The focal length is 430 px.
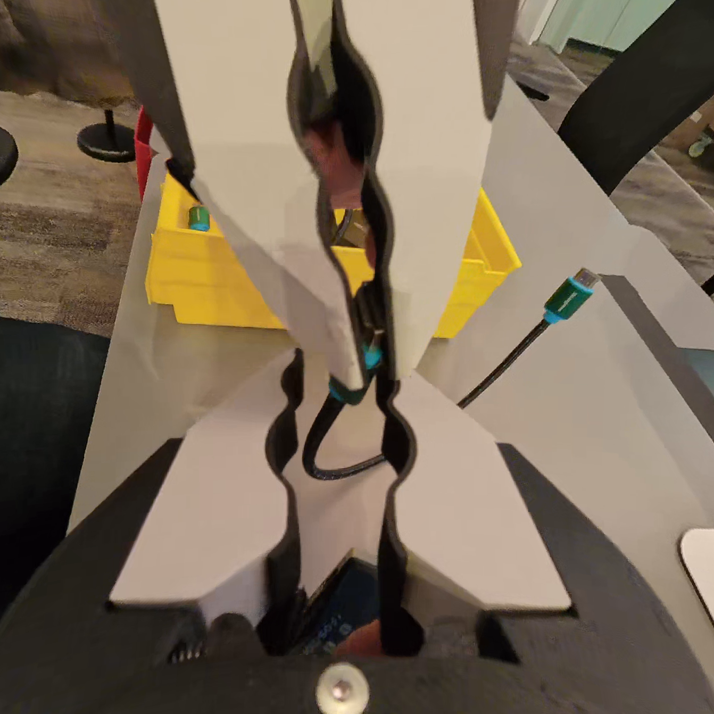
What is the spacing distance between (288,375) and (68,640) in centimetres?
7.6

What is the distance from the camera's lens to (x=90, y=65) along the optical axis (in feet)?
0.72

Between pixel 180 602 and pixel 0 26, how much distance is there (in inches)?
10.98

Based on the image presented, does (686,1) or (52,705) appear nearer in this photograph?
(52,705)

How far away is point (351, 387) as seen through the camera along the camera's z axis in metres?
0.10

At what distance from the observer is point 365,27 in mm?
94

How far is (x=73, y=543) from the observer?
6.6 cm

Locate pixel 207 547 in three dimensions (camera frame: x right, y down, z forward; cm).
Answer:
(-2.5, 3.2, 6.7)

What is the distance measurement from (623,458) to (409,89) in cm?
41.5

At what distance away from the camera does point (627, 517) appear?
356mm

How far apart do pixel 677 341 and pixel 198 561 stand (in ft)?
2.12

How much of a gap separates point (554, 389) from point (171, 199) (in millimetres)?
400

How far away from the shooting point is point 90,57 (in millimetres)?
215

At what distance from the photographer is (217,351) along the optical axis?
1.183 ft

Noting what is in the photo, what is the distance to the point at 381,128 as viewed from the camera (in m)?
0.09

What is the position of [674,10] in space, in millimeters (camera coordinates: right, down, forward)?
(749, -807, 1139)

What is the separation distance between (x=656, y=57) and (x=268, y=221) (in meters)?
1.40

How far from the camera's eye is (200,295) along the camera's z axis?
0.34 meters

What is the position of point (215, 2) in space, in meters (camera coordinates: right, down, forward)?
(-0.029, -0.070, 0.092)
